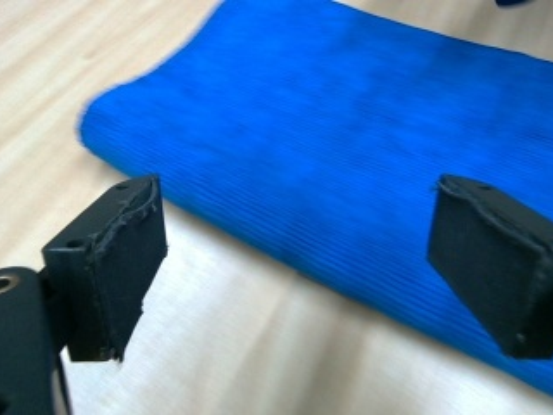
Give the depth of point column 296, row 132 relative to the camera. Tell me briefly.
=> Somewhere near 7.1 inches.
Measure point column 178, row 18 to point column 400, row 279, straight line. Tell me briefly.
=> Best guess: 8.1 inches.
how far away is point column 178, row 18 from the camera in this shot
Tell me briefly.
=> Somewhere near 9.3 inches.
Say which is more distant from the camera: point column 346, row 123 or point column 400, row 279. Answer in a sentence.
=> Point column 346, row 123 is the farther one.
